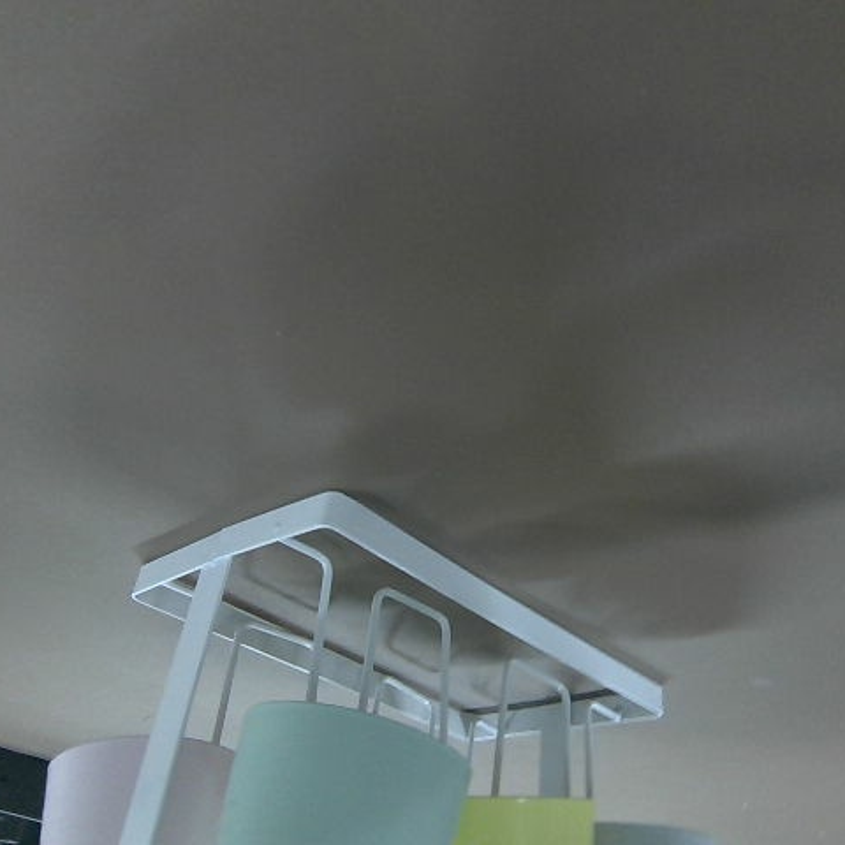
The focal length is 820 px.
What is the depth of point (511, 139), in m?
0.17
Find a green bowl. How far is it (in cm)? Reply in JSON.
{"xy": [324, 775], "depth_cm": 23.0}
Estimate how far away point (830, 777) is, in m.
0.51
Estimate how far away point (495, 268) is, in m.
0.20
